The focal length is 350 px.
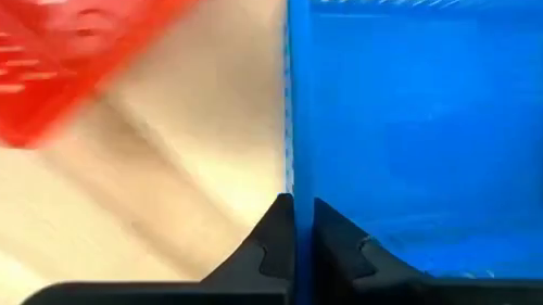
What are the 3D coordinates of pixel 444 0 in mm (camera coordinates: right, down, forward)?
(88, -77, 176)

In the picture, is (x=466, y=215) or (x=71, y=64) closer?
(x=71, y=64)

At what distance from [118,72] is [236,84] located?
0.059 metres

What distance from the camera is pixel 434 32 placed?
182 mm

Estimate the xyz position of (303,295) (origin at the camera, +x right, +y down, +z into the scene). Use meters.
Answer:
(0.008, 0.034, 0.085)

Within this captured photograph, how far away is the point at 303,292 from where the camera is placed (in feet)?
0.279

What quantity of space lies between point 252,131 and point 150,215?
0.239ft

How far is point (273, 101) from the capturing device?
0.196m

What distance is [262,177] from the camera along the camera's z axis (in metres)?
0.208

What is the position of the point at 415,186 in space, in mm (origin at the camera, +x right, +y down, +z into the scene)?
(78, 18, 192)

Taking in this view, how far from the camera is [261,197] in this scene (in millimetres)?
211

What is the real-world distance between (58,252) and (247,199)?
0.105 m

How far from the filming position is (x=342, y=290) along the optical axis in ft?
0.215

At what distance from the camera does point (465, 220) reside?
201 millimetres

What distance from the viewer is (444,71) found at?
0.611 feet

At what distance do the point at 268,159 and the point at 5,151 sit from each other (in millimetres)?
132

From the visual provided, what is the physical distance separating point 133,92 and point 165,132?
2.6 cm

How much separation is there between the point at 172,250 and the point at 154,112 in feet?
0.263

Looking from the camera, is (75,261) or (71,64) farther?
(75,261)

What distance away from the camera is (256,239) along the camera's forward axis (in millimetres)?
74
